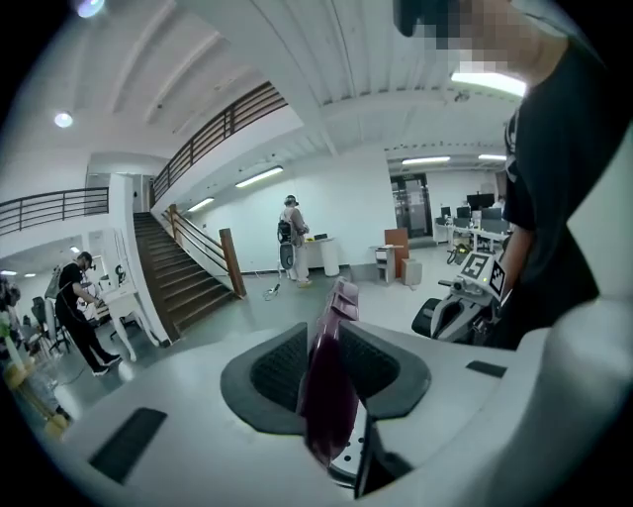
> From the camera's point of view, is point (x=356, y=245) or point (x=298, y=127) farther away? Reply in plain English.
Seen from the camera, of point (x=298, y=127) and point (x=356, y=245) the further one is point (x=356, y=245).
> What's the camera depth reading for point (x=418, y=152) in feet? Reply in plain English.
The distance between the lens and point (x=418, y=152) is 9.5 feet.
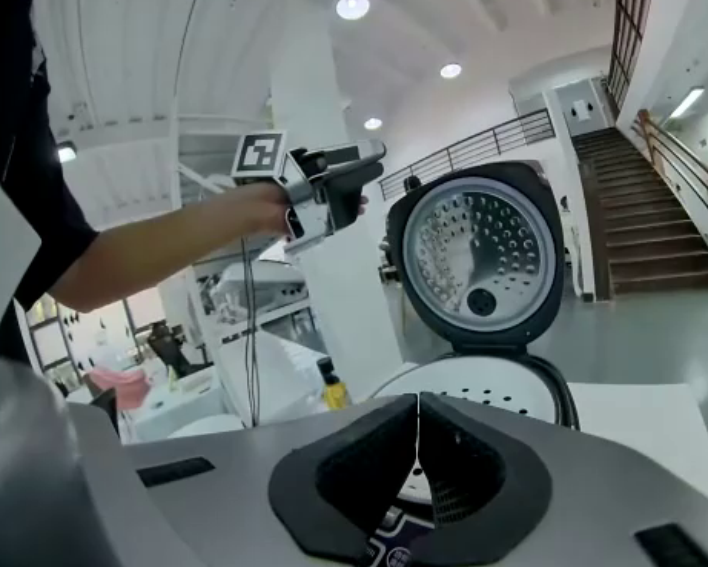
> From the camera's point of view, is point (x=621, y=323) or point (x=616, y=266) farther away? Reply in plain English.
Seen from the camera, of point (x=616, y=266) and point (x=621, y=323) the further one is point (x=616, y=266).
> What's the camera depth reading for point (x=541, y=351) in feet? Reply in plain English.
The distance between the lens and point (x=541, y=351) is 4.1 feet.
